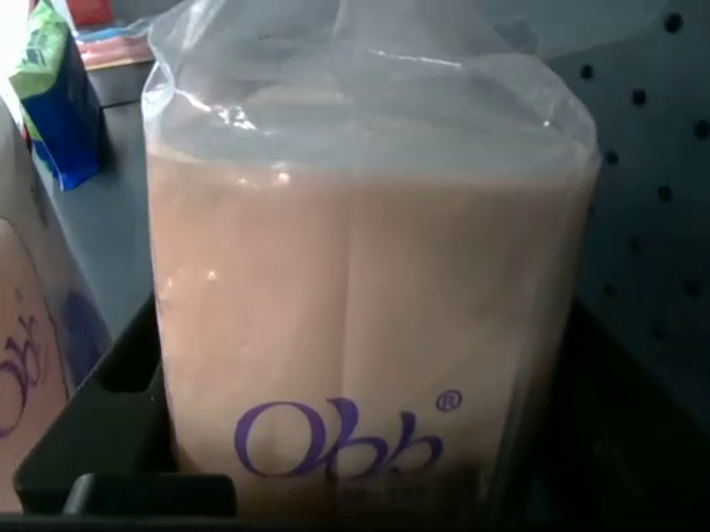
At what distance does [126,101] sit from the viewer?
60.0 centimetres

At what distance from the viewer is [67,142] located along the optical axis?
0.456m

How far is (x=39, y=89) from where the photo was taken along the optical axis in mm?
421

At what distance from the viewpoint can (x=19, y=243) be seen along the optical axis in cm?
15.1

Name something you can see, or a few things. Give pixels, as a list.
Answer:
- held pack (358, 296)

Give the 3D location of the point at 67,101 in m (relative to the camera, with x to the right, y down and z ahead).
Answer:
(-0.278, -0.159, 0.448)

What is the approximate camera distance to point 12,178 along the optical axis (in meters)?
0.162

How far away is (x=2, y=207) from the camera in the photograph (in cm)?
15.2

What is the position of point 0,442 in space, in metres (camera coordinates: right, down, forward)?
(-0.100, 0.050, 0.129)

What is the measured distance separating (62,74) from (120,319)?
273 millimetres

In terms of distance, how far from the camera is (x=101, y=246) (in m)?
0.403

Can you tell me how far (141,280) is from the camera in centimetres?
37.5
